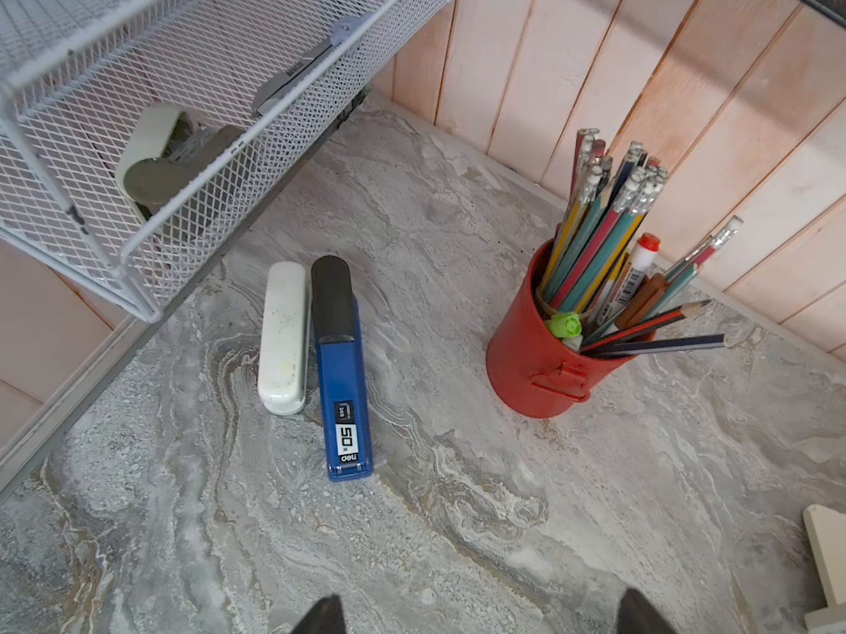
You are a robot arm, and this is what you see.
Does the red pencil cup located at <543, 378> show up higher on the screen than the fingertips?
Yes.
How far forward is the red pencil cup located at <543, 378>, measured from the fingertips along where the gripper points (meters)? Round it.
0.20 meters.
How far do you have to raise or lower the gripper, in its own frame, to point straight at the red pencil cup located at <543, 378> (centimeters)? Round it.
Down: 5 centimeters.
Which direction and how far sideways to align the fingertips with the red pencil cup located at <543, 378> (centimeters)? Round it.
Right: 4 centimeters.
